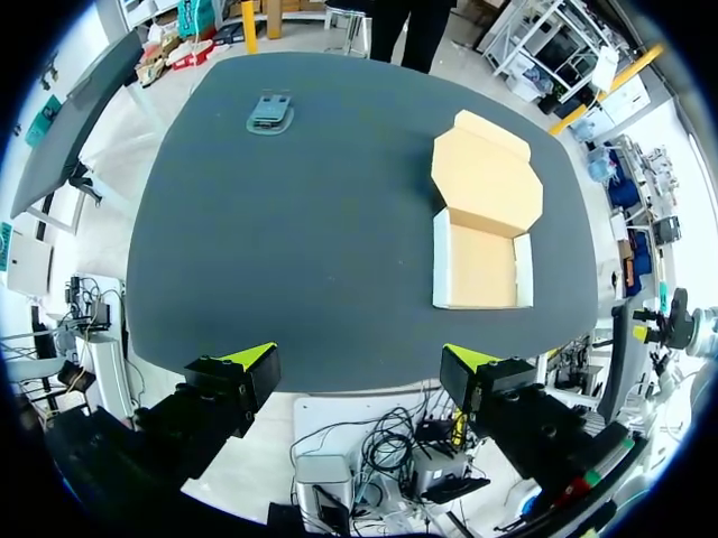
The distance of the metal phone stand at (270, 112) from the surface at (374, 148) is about 0.193 meters.
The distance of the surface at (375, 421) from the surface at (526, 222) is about 0.994 meters.
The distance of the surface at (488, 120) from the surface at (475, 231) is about 0.348 meters.
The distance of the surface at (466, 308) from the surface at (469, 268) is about 0.067 meters.
